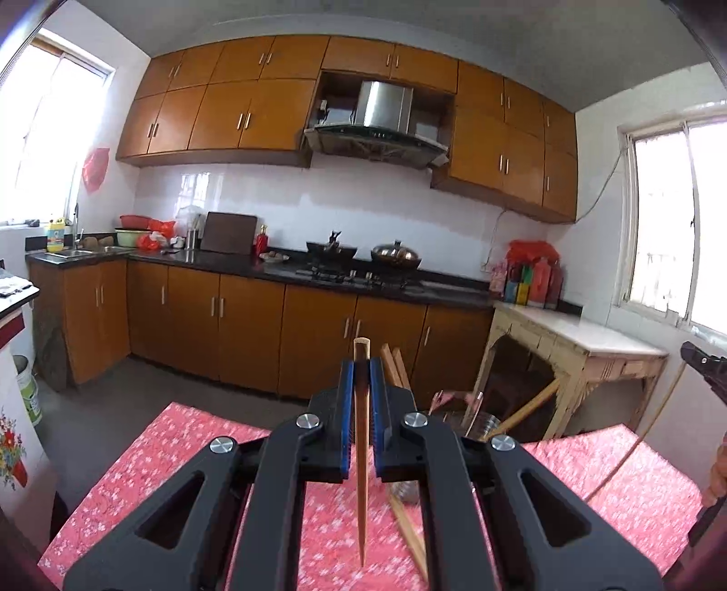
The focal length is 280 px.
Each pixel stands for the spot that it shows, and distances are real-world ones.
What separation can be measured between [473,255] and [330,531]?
203.9cm

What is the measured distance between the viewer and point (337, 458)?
0.220 feet

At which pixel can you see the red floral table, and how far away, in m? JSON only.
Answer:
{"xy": [191, 446], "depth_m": 0.348}

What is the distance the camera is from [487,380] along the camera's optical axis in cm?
141.9

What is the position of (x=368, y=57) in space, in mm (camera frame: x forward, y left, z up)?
(1348, -38, 1567)

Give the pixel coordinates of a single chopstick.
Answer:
[361, 473]

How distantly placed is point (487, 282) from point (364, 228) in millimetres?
1032

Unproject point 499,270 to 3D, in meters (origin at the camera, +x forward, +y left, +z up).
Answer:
(1.943, -1.030, 0.192)

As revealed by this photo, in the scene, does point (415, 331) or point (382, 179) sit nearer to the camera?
point (415, 331)

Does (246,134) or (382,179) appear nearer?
(246,134)

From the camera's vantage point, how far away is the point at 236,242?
181.6cm

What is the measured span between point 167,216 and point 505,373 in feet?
8.65

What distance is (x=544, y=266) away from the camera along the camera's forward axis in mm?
1651

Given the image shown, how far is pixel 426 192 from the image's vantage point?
190.5cm

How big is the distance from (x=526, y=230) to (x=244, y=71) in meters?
2.45

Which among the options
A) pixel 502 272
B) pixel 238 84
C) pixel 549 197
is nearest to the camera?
pixel 238 84

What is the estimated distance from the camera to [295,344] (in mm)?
1469

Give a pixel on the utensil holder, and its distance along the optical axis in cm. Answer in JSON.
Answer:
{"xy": [477, 423], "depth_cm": 37.3}

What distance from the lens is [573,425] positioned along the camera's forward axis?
1.35 metres

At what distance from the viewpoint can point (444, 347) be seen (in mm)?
1516
